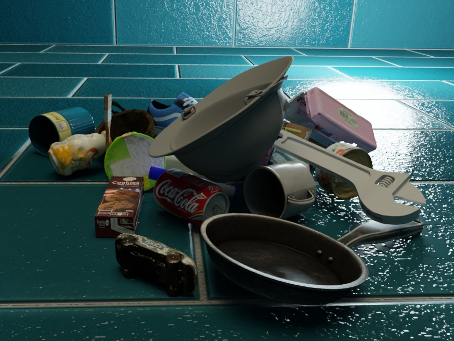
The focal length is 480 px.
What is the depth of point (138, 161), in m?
0.765
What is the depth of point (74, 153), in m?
0.814
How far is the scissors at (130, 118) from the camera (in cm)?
106.2
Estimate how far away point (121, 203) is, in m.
0.682
